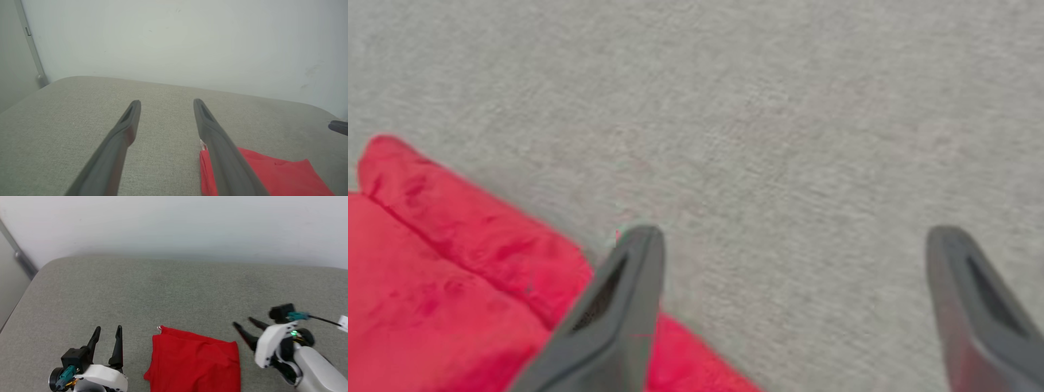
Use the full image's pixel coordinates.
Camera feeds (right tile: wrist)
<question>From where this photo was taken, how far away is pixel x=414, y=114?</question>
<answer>33.2 cm</answer>
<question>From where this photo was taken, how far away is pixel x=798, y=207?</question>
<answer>23.2 cm</answer>
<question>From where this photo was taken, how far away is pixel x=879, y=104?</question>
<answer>25.0 cm</answer>
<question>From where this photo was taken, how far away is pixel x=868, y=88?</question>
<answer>25.7 cm</answer>
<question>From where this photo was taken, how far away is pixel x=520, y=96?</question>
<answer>31.6 cm</answer>
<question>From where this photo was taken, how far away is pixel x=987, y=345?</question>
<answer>7.7 cm</answer>
